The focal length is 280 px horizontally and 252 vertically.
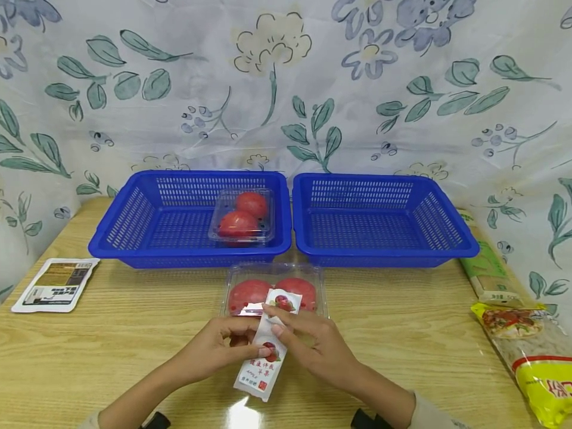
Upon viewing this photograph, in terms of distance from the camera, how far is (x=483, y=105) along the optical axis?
52.3 cm

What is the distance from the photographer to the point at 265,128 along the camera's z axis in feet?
1.92

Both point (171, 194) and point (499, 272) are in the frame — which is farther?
point (171, 194)

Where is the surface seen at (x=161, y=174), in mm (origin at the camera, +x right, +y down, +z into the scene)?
(-283, -102, 652)

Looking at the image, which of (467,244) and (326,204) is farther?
(326,204)

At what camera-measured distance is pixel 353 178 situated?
0.69 metres

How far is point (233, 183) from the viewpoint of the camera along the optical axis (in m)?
0.68

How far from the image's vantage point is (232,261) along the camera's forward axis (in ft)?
1.68

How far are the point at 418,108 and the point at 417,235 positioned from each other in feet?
1.02

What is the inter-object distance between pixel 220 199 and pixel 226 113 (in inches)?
8.03

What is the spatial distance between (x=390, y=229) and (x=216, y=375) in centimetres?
49.5

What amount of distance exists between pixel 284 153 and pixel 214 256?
30.1 cm

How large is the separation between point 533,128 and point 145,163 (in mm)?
777

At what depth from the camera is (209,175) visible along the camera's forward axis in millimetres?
658

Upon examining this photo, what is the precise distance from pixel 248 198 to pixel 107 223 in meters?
0.27

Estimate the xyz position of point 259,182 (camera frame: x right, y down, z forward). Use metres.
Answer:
(-0.063, -0.085, 0.679)

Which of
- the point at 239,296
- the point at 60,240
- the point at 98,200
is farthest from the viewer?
the point at 98,200

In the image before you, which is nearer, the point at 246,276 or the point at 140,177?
the point at 246,276

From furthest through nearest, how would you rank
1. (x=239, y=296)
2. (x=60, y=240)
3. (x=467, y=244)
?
1. (x=60, y=240)
2. (x=467, y=244)
3. (x=239, y=296)

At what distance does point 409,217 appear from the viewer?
700 millimetres

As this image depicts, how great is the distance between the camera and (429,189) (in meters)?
0.66

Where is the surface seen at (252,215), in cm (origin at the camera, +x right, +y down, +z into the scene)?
(-6.9, 0.3, 59.6)

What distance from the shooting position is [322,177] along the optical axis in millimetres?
686
